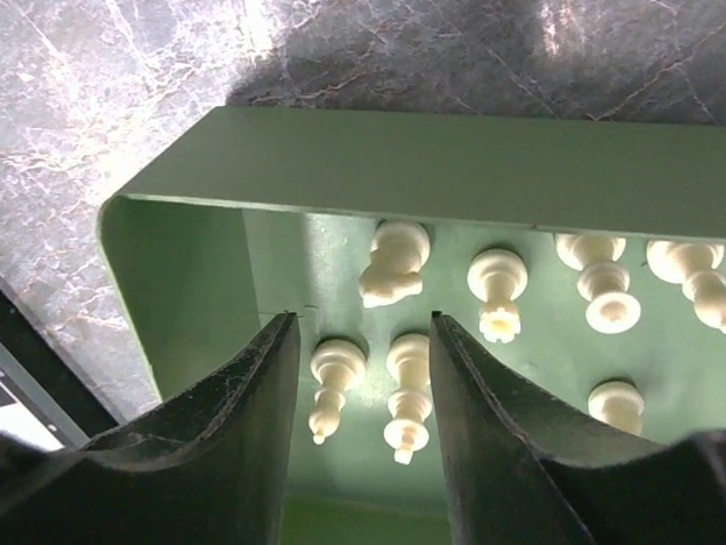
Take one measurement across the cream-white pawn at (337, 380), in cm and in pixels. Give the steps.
Real span ≈ 3.2 cm
Edge pixels: (335, 430), (339, 339)
Apparent span = √((339 - 335)² + (430 - 339)²) = 91 px
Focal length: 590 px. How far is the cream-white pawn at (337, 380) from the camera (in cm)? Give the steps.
Depth = focal length × real span / apparent span = 590 × 3.2 / 91 = 20.7 cm
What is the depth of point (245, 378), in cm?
10.0
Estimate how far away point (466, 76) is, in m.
0.152
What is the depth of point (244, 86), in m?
0.163
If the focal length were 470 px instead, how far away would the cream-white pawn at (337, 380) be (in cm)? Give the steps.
Depth = focal length × real span / apparent span = 470 × 3.2 / 91 = 16.5 cm
